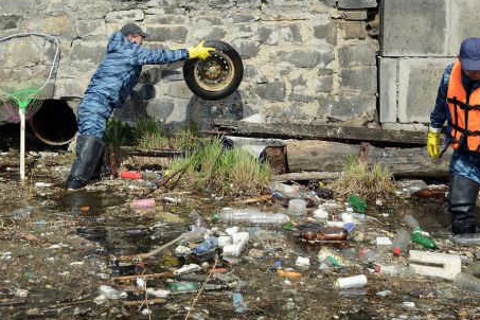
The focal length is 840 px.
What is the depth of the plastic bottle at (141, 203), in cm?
712.1
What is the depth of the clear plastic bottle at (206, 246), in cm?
588.7
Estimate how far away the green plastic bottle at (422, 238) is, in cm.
612.1
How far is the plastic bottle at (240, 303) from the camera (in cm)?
493.0
